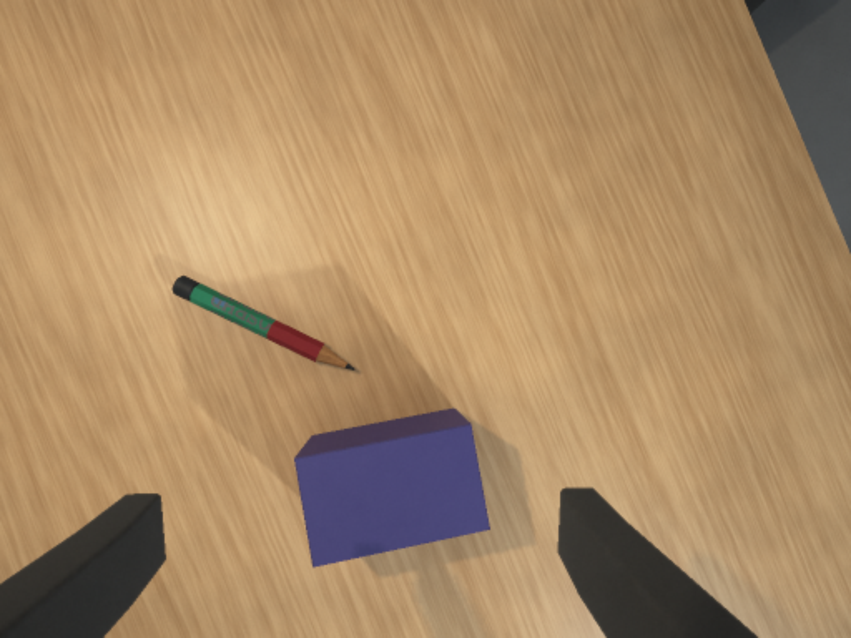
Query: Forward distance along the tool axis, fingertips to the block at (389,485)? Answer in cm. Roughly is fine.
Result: 9 cm
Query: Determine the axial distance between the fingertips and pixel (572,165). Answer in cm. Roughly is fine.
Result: 18 cm
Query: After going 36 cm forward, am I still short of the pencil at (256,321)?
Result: No
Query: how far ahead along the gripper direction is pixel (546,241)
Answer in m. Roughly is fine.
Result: 0.17 m
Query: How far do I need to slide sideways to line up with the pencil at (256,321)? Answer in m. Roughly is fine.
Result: Left: 0.06 m
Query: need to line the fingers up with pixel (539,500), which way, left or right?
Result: Right
